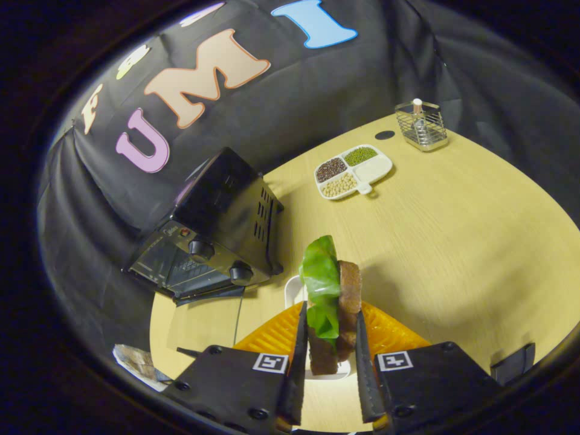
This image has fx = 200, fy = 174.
Report the point-to-point distance between the table at x=454, y=241 and the oven at x=212, y=235. Measure in mm.
Roughly 298 mm.
Check which of the orange mat at x=387, y=331 and point x=336, y=188 is farther from the camera.
Point x=336, y=188.
Work out how far the white dish at x=293, y=289 is from the camera's viewpoint. Measure in mm.
Roughly 222 mm.
Checking: how far is the white dish at x=293, y=289 from the orange mat at x=387, y=331? Measure in mm.
Roughly 151 mm.
